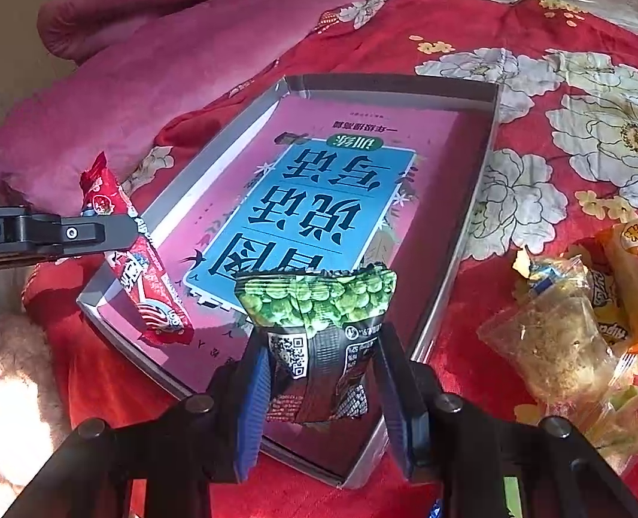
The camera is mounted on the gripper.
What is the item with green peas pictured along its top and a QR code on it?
A snack packet

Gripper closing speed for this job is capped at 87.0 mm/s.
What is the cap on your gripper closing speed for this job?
87.0 mm/s

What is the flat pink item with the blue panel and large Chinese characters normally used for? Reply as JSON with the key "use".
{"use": "reading and studying"}

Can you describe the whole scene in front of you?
My gripper is in front of a small packet, over a shallow box with a pink and blue book cover showing Chinese text inside. The box rests on red floral fabric, with a slim red packet at its left edge and more wrapped food on the right. Pink fabric lies behind it at the upper left.

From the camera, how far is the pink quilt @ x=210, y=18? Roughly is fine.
489 millimetres, roughly.

